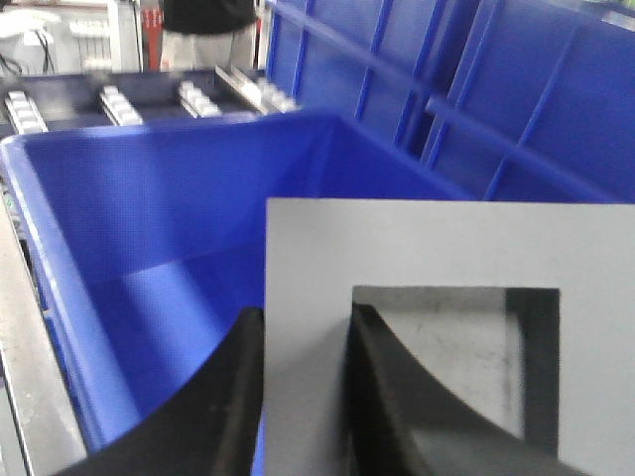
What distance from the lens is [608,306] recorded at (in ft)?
0.377

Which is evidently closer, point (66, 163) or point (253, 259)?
point (66, 163)

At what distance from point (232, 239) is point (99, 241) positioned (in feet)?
0.495

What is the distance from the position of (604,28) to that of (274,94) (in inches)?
25.14

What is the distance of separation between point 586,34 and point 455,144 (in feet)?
0.644

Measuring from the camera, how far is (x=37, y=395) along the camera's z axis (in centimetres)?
37.7

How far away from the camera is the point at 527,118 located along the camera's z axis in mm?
570

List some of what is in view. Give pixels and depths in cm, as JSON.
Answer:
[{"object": "bin", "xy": [149, 228], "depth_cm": 50.0}]

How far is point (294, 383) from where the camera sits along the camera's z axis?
0.347 ft

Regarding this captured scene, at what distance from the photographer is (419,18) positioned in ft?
2.261

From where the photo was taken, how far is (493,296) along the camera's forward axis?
12.3 cm

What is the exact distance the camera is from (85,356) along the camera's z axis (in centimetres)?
24.3

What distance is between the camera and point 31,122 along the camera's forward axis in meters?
0.773

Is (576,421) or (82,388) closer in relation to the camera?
(576,421)

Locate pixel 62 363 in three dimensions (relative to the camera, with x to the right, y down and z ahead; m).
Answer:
(-0.201, 0.122, 0.406)

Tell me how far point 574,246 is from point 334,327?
60 millimetres

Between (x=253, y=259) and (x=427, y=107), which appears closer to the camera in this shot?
(x=253, y=259)

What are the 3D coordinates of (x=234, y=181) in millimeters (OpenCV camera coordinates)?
(-77, -37, 530)
